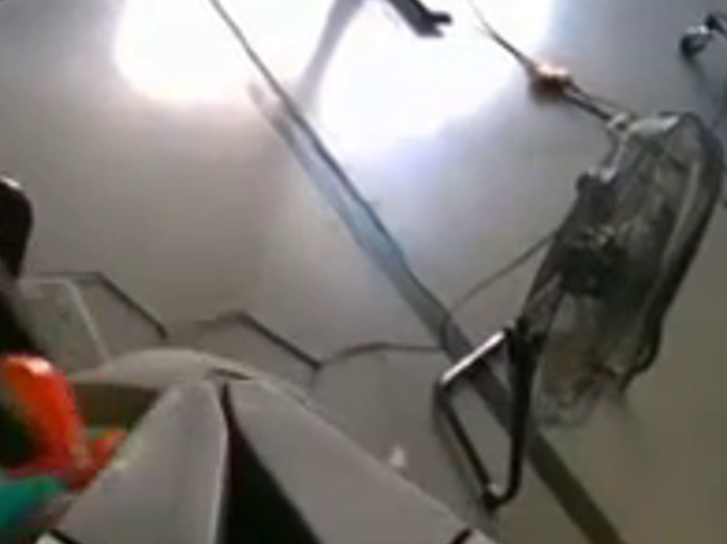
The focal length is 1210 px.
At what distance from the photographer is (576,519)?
2.073 metres

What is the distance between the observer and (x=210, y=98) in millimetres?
2642

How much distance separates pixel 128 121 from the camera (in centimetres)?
245.9

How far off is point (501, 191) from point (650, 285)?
768 mm

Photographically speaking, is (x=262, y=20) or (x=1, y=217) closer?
(x=1, y=217)

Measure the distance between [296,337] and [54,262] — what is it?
1.464 ft

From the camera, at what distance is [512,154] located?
9.655 ft

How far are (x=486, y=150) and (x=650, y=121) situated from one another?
94.6cm

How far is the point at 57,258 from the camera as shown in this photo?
6.753 ft

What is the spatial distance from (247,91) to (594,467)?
1115 mm

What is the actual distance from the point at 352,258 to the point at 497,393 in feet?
1.332

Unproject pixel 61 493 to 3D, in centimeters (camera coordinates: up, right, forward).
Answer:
(-6.9, -9.4, 37.0)

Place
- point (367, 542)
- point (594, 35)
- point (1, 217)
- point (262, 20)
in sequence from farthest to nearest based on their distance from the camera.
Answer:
point (594, 35) > point (262, 20) > point (1, 217) > point (367, 542)

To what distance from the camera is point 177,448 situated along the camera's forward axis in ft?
0.287

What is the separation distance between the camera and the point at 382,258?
2.435 meters

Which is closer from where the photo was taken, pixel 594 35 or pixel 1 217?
pixel 1 217

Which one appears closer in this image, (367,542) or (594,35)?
(367,542)

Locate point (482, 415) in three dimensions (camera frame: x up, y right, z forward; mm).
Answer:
(-243, 190, 2164)

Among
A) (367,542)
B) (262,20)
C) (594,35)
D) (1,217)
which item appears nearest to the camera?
(367,542)

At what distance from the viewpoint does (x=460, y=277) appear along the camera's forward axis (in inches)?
98.01

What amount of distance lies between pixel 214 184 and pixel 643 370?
0.866 m

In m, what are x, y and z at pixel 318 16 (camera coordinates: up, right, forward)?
(0.659, -0.124, 3.126)

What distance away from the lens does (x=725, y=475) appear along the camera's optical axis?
2.319m
